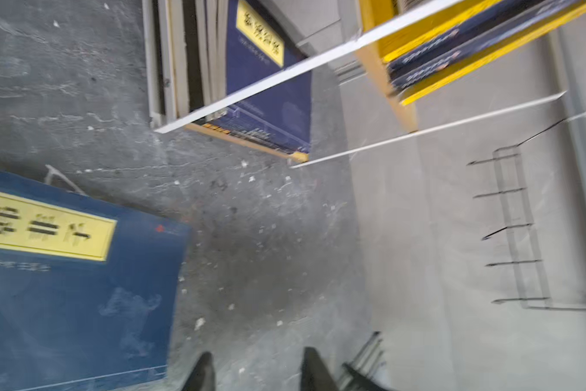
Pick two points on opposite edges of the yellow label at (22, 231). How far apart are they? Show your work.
Actual span ≈ 3.0 cm
Edges: (18, 250), (31, 200)
Span in pixels = √((31 - 18)² + (250 - 200)²) = 52 px
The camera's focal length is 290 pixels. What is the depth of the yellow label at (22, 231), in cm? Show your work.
Distance from the camera = focal length × actual span / span in pixels = 290 × 3.0 / 52 = 16.7 cm
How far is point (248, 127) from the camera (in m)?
0.312
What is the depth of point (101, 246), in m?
0.221
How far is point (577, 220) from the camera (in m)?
0.614
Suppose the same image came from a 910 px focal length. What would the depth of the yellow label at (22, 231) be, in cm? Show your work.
Distance from the camera = focal length × actual span / span in pixels = 910 × 3.0 / 52 = 52.5 cm
